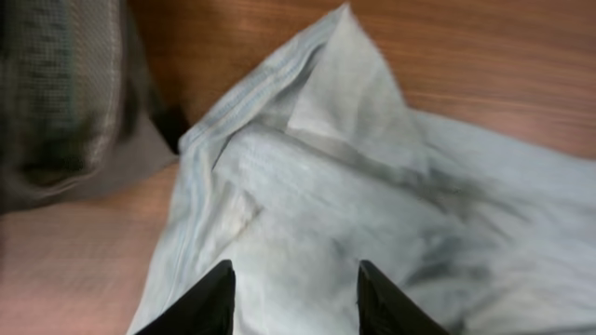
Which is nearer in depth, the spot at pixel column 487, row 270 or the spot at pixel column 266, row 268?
spot at pixel column 266, row 268
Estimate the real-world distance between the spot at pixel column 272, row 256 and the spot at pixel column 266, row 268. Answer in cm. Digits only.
0.9
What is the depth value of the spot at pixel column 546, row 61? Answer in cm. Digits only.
21.8
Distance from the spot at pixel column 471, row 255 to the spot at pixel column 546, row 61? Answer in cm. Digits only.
15.3
